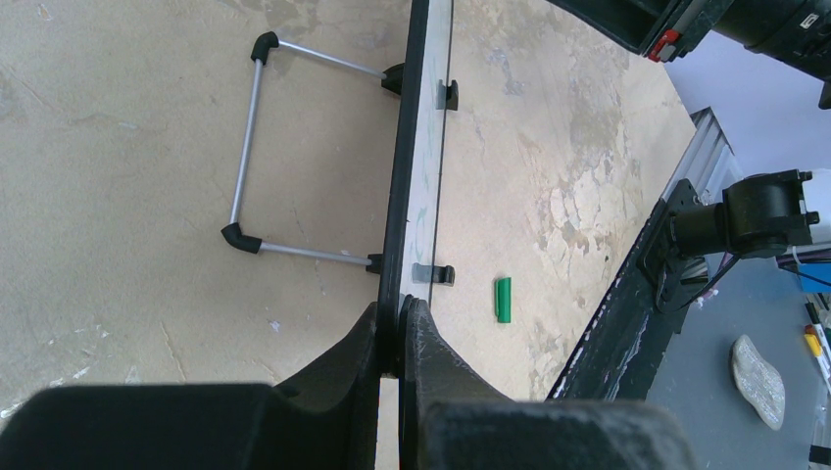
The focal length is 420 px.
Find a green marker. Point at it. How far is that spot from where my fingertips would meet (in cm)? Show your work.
Where the fingertips would meet: at (399, 310), depth ~ 14.8 cm
Green marker: at (503, 283), depth ~ 38.4 cm
Ahead = object depth - fingertip depth = 38.4 - 14.8 = 23.6 cm
Right of the fingertips ~ 8.2 cm
Down from the fingertips ~ 1.5 cm
Straight-line distance = sqrt(ahead**2 + right**2 + down**2) = sqrt(23.6**2 + 8.2**2 + 1.5**2) = 25.0 cm
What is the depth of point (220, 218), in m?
0.269
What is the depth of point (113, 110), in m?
0.247
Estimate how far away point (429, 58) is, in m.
0.152
